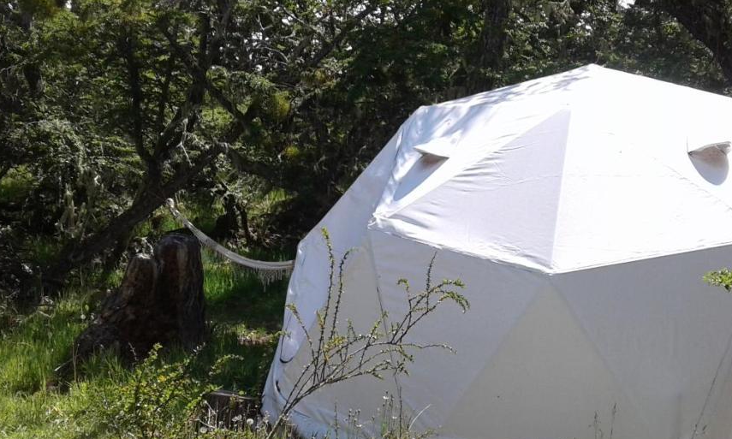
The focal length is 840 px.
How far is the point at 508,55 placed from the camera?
31.7 ft

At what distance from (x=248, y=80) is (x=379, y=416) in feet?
16.7

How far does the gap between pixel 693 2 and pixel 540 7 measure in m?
2.65

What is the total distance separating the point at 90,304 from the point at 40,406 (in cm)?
341

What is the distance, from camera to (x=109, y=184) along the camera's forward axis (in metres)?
10.4

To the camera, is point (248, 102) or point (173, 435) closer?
point (173, 435)

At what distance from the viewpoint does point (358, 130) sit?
32.4 ft

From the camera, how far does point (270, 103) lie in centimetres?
910

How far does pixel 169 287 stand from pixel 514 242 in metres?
3.57

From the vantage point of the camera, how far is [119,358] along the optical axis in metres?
7.03

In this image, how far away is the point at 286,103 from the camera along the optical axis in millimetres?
9070

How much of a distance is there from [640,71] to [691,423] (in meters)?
6.03

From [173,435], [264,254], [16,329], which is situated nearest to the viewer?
[173,435]

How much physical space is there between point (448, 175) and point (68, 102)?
6199 mm

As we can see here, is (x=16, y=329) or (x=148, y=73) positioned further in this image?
(x=148, y=73)

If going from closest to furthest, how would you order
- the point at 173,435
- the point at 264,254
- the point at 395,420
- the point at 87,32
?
the point at 173,435, the point at 395,420, the point at 87,32, the point at 264,254

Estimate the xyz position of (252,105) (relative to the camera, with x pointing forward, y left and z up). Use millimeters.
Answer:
(9621, 1277, 1283)

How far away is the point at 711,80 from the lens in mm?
9416

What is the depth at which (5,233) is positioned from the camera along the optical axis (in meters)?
9.98

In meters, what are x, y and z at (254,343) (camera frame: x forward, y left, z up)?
(7.85, 1.02, -1.15)

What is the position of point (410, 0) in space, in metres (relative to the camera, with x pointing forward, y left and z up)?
(10.03, -0.53, 2.60)

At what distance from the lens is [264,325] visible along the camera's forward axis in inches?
338

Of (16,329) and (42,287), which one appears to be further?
(42,287)
